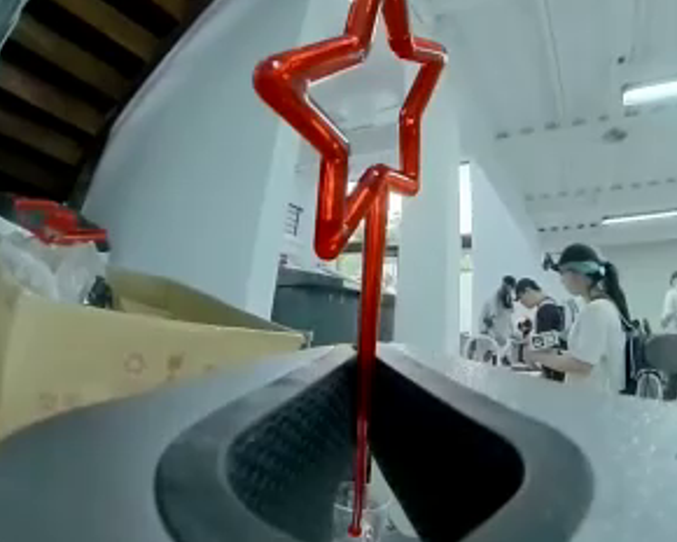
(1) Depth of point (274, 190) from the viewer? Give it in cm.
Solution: Depth: 99.1 centimetres.
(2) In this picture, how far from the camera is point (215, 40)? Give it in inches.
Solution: Depth: 56.8 inches.
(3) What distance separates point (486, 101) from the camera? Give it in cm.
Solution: Around 245.3 centimetres.
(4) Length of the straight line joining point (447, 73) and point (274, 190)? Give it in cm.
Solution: It's about 135.3 centimetres.
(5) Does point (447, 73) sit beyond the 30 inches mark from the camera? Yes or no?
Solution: Yes.
